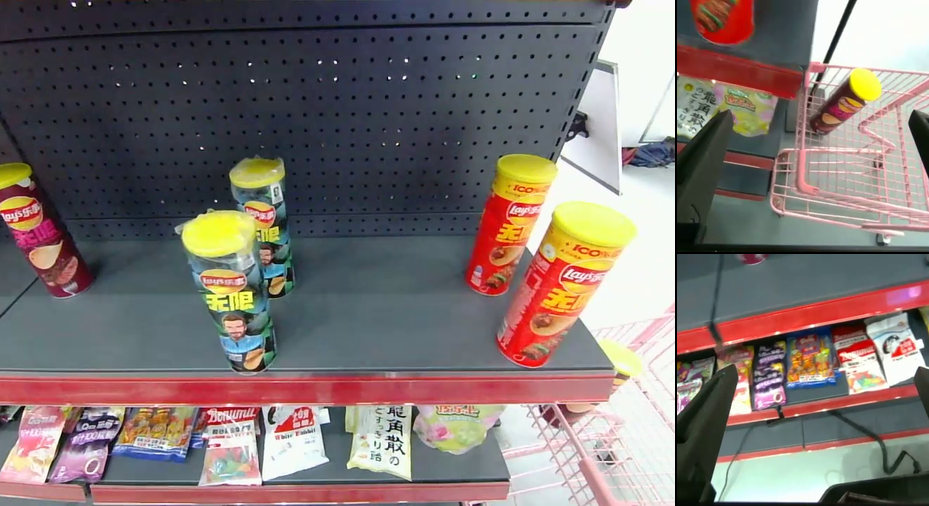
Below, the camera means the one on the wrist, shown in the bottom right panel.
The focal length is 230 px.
is the camera less than 30 cm away from the spot at x=749, y=335
(1) Yes
(2) No
=> (2) No
Identify whichever of the spot at x=928, y=449 and the spot at x=841, y=325 lies farther from the camera.
(1) the spot at x=841, y=325
(2) the spot at x=928, y=449
=> (2) the spot at x=928, y=449
What's the distance from my viewpoint to the spot at x=761, y=481?
(1) 112.7 cm
(2) 71.3 cm
=> (1) 112.7 cm
how far away is the spot at x=804, y=432 from the camera in this shot
(1) 232.1 cm
(2) 110.4 cm
=> (2) 110.4 cm
If I drew a straight line from the spot at x=728, y=321 to the spot at x=841, y=325, how long would it be?
(1) 31.9 cm
(2) 54.5 cm
=> (2) 54.5 cm
Camera-to-spot at x=728, y=321 range?
(1) 72.5 cm
(2) 39.9 cm
=> (2) 39.9 cm
